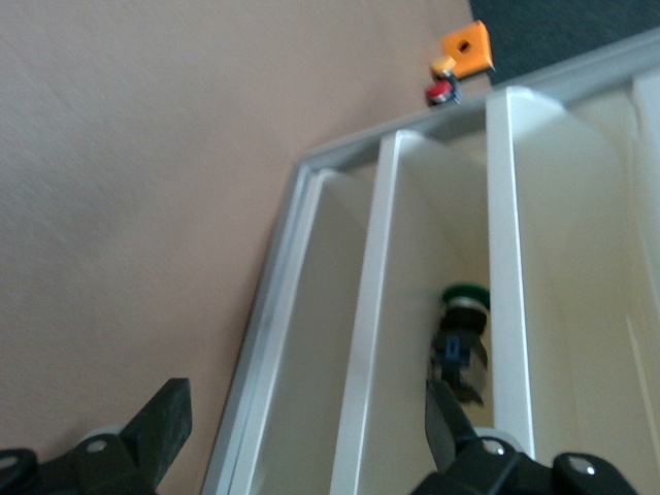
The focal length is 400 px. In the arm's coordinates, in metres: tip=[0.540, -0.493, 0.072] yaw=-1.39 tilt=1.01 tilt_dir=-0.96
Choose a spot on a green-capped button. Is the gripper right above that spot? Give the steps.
Green-capped button: pixel (460, 335)
Spot straight below the gripper: (190, 396)
Error right in the picture ≈ 0.137 m
Error up in the picture ≈ 0.033 m
Picture right, in the arm's axes = (cos(yaw), sin(yaw)) = (cos(-1.39), sin(-1.39)) = (0.180, -0.984)
Picture up, in the arm's axes = (-sin(yaw), cos(yaw)) = (0.984, 0.180)
Move = error right · picture right + error up · picture up = 0.137 · (0.180, -0.984) + 0.033 · (0.984, 0.180) = (0.057, -0.129) m
New position = tip + move = (0.540, -0.493) + (0.057, -0.129) = (0.597, -0.622) m
Length of the move = √(0.057² + (-0.129)²) = 0.141 m
Lined up (within 0.02 m)? 0.141 ≥ 0.02, so no
